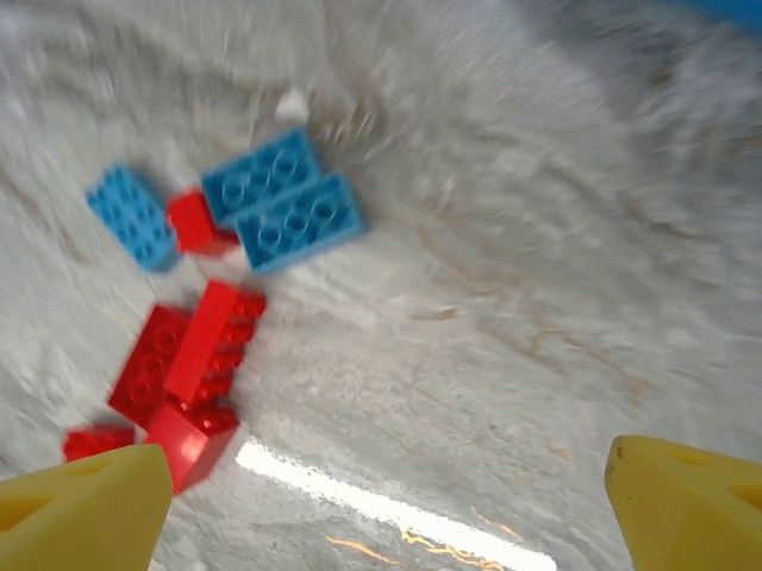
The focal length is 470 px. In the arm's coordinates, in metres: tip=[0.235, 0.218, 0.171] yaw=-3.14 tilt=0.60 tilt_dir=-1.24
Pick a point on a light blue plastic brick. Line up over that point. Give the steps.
Light blue plastic brick: at (125, 202)
Going straight down, the gripper lands at: (450, 389)
Error right in the image: about -0.182 m
Error up in the image: about 0.108 m
Image right, in the arm's axes = (cos(yaw), sin(yaw)) = (cos(-3.14), sin(-3.14)) = (-1.000, -0.002)
Image up, in the arm's axes = (-sin(yaw), cos(yaw)) = (0.002, -1.000)
Move = error right * image right + error up * image up = -0.182 * (-1.000, -0.002) + 0.108 * (0.002, -1.000) = (0.182, -0.108) m
Goal = tip + move = (0.235, 0.218) + (0.182, -0.108) = (0.417, 0.110) m
Length of the move = sqrt(0.182^2 + (-0.108)^2) = 0.212 m
Lined up before moving (within 0.02 m)? 0.212 >= 0.02, so no
